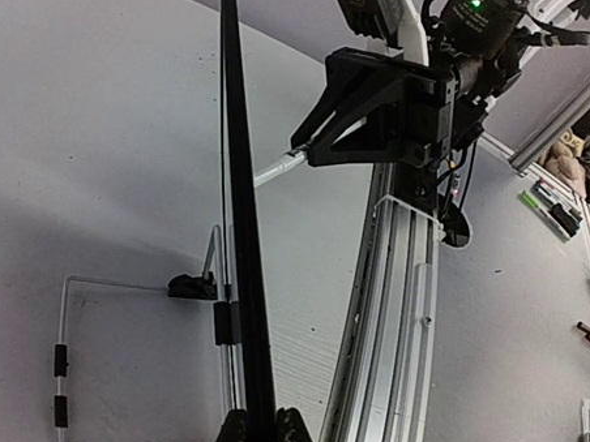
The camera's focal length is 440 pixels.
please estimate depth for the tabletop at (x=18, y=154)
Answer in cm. ~40.9 cm.
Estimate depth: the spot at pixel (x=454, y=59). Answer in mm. ~321 mm.
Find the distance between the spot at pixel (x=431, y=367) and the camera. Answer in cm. ~47.8 cm.
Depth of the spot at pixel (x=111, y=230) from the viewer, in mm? ~414 mm.
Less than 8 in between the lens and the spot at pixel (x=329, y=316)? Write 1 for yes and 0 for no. 0
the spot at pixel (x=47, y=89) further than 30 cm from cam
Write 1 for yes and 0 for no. 1
